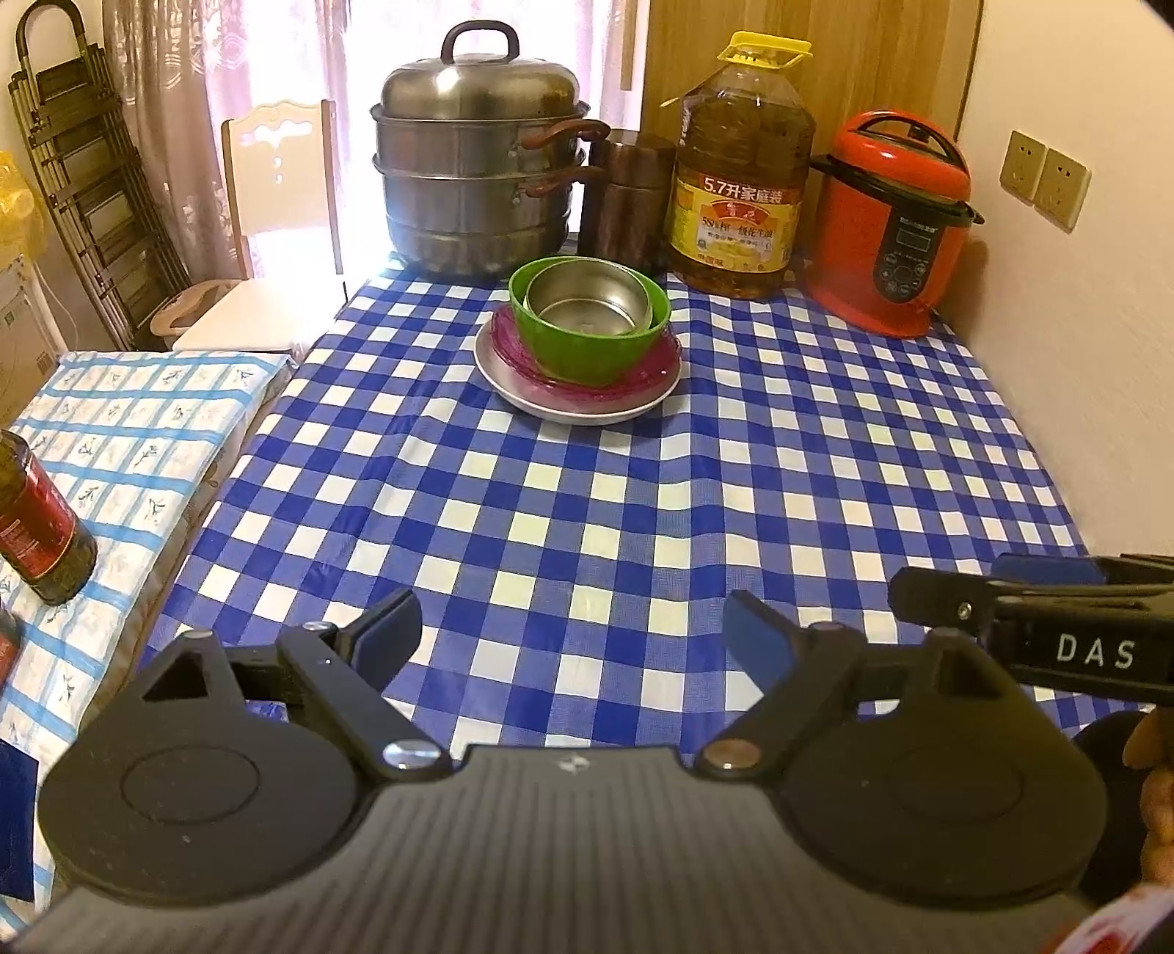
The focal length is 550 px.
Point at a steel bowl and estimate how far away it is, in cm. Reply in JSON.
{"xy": [588, 296], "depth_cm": 53.8}
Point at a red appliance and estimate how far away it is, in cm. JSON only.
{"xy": [894, 216], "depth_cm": 52.3}
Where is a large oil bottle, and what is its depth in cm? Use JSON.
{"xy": [748, 130], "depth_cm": 51.7}
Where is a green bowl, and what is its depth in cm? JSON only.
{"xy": [569, 356], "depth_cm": 46.3}
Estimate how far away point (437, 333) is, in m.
0.592
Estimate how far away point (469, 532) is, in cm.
40.8
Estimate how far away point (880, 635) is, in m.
0.347
